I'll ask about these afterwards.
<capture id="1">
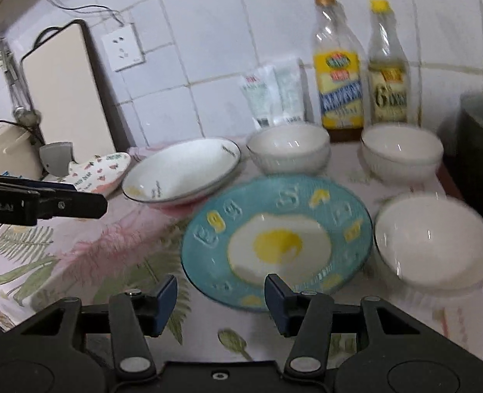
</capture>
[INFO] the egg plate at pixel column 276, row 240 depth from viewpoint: 31.4 cm
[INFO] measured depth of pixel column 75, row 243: 40.7 cm
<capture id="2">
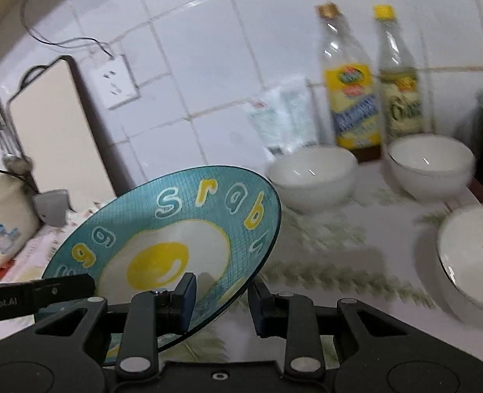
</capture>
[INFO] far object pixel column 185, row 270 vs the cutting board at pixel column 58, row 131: The cutting board at pixel column 58, row 131
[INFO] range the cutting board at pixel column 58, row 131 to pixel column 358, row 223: 62.7 cm
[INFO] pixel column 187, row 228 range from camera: 21.7 cm
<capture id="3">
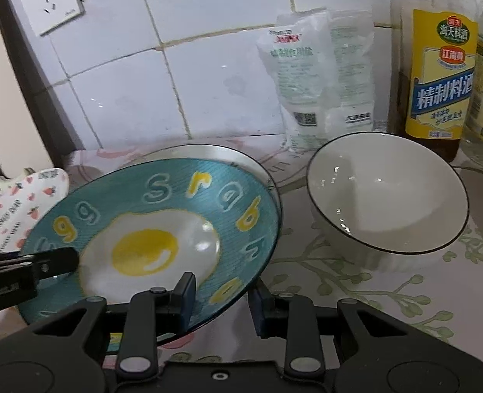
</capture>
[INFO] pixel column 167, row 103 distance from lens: 34.6 cm
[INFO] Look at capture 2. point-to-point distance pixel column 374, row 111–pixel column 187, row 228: 35.2 cm
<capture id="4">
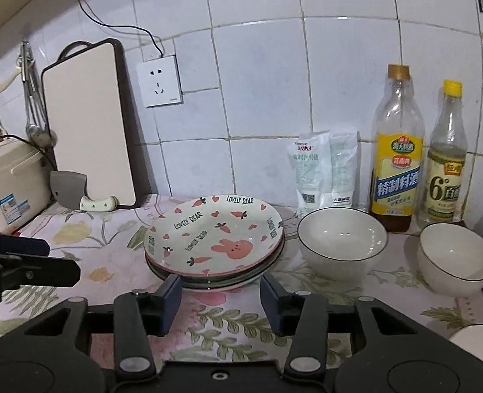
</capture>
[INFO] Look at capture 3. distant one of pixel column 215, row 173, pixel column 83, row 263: Pixel column 215, row 173
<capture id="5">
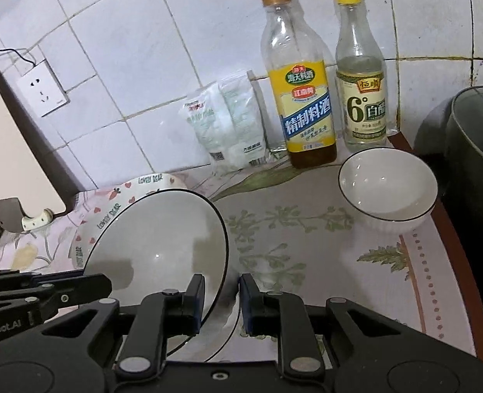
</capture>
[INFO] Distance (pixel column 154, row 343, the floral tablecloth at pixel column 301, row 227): 31.0 cm
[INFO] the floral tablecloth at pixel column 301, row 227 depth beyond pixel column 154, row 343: 29.5 cm
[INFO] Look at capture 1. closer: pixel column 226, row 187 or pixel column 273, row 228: Pixel column 273, row 228
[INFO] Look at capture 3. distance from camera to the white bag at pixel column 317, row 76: 25.2 cm
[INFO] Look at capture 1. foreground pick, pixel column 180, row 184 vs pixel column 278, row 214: Pixel column 278, row 214
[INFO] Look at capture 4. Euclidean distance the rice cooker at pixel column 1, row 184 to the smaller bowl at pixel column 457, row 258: 90.4 cm
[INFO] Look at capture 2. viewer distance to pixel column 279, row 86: 45.7 cm
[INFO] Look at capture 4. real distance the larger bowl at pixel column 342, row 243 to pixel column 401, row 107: 21.8 cm
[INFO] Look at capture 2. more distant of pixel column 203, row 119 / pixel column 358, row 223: Pixel column 203, row 119
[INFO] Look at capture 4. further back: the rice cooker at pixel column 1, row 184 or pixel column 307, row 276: The rice cooker at pixel column 1, row 184
